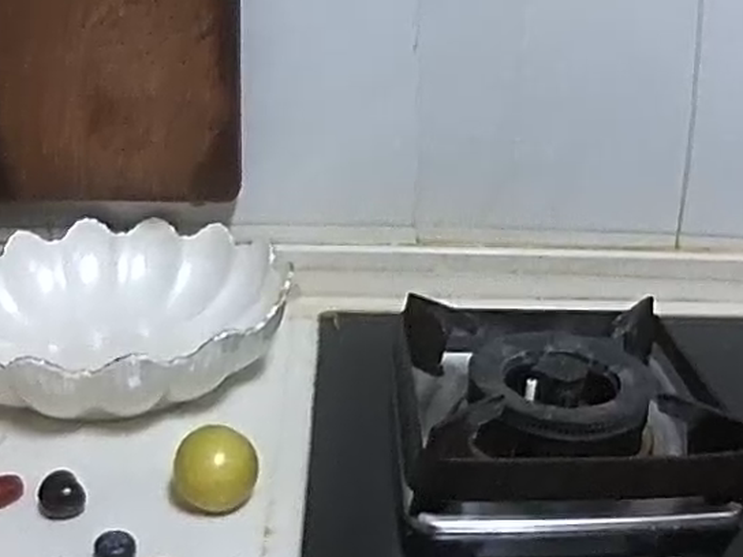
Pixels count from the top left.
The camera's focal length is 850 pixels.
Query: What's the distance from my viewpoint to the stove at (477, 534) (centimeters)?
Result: Approximately 43.5cm
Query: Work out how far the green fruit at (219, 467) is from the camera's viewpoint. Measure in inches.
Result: Approximately 17.9in
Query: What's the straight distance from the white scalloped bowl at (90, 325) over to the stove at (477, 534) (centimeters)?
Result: Approximately 38.3cm
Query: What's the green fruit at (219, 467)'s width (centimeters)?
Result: Approximately 4.7cm
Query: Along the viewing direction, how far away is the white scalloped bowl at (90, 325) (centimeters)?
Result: Approximately 69.2cm
